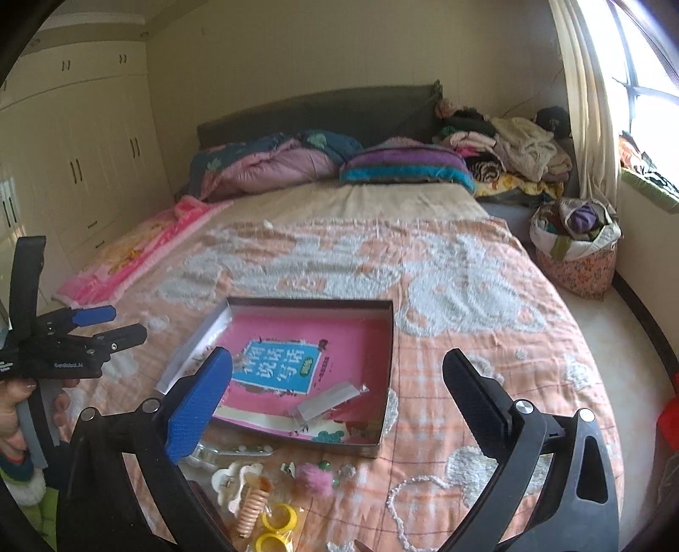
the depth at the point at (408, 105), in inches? Around 63.0 in.
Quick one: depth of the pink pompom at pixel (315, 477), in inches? Around 7.6 in.
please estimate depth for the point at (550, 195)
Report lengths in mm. Around 1154 mm.
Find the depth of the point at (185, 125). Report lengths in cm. Around 203.3 cm.
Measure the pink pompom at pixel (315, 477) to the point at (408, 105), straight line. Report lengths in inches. Around 83.9 in.
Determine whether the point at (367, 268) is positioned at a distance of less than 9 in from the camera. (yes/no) No.
